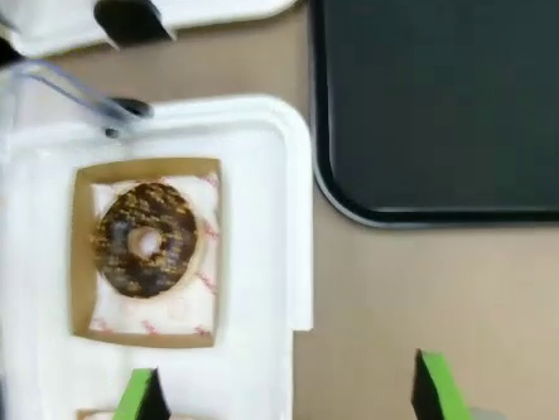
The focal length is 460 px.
Q1. How far is the spot at pixel (x=130, y=352) from me, looking through this camera?
A1. 36.4 cm

Q2. So is the spot at pixel (x=213, y=189) further from the camera than 80 cm, would you say? Reply YES or NO.
A2. NO

Q3. depth from camera for the spot at pixel (x=275, y=30)
A3. 38.4 cm

Q4. Tell me how far into the scene the spot at pixel (x=461, y=240) sits, measured from the camera.
A4. 33.9 cm

Q5. Work out how far the spot at pixel (x=285, y=117) is from the camera's viewpoint.
A5. 34.8 cm

Q6. Calculate the distance from the spot at pixel (x=130, y=352) to the spot at pixel (x=213, y=189).
A6. 15.7 cm

Q7. What's the spatial distance between the spot at pixel (x=461, y=240) and the spot at pixel (x=153, y=95)?
A7. 29.1 cm

